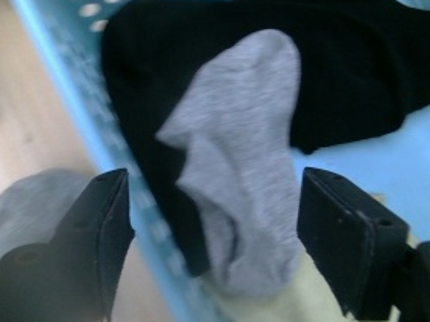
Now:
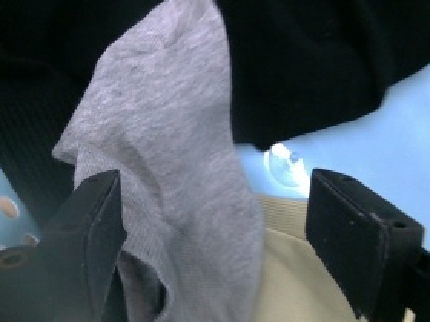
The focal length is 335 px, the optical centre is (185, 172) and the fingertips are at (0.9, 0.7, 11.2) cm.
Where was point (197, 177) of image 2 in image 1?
[261, 166]
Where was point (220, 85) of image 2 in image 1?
[289, 99]
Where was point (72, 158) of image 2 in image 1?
[176, 141]
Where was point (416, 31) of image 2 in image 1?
out of view
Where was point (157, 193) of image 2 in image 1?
[236, 173]
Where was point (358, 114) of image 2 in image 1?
[382, 132]
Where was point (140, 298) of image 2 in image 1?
[220, 246]
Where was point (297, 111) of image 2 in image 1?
[337, 125]
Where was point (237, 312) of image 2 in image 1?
[285, 269]
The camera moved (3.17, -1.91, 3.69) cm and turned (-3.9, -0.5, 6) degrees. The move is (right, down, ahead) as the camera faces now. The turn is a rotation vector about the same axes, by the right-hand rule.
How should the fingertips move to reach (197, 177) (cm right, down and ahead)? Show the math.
Match in image 1: (261, 166)
Lens distortion: small
Corrected for the turn = (261, 166) rotated by (3.9, 0.5, -6) degrees = (262, 135)
Shift in x = 262 - 197 = 65 px
Pixels from centre = 262 - 185 = 77 px
Depth = (focal length * move right - pixels from centre * move ahead) / shift = (335 * 3.17 - 77 * 3.69) / 65 = (1061.95 - 284.13) / 65 = 777.82 / 65 = 12.0 cm
Right of the camera = (x - centre x) * depth / focal length = (197 - 185) * 12.0 / 335 = 0.4 cm
Down from the camera = (y - centre y) * depth / focal length = (177 - 172) * 12.0 / 335 = 0.2 cm
Offset = (right, down, depth) - fingertips = (0.4, 0.2, 12.0) - (0.9, 0.7, 11.2) = (-0.5, -0.5, 0.8) cm
Would the fingertips close on that exact spot? maybe
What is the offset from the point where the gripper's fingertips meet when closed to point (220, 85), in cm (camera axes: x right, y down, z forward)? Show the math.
Match in image 1: (289, 99)
Lens distortion: small
Corrected for the turn = (289, 99) rotated by (3.9, 0.5, -6) degrees = (285, 64)
Shift in x = 285 - 220 = 65 px
Pixels from centre = 285 - 185 = 100 px
Depth = (focal length * move right - pixels from centre * move ahead) / shift = (335 * 3.17 - 100 * 3.69) / 65 = (1061.95 - 369) / 65 = 692.95 / 65 = 10.7 cm
Right of the camera = (x - centre x) * depth / focal length = (220 - 185) * 10.7 / 335 = 1.1 cm
Down from the camera = (y - centre y) * depth / focal length = (85 - 172) * 10.7 / 335 = -2.8 cm
Offset = (right, down, depth) - fingertips = (1.1, -2.8, 10.7) - (0.9, 0.7, 11.2) = (0.2, -3.5, -0.5) cm
Would the fingertips close on that exact spot? no
